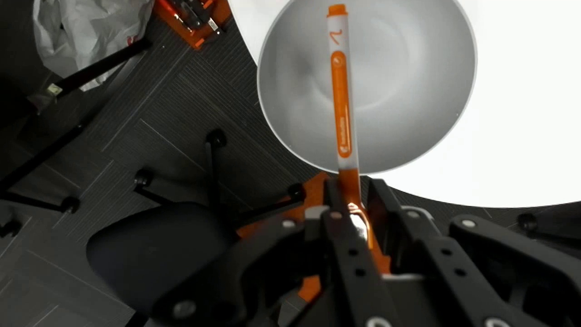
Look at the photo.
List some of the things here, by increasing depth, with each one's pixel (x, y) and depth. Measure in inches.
gray bowl: [413, 62], 12.1 in
white plastic bag: [71, 36], 33.1 in
black office chair: [142, 256], 37.8 in

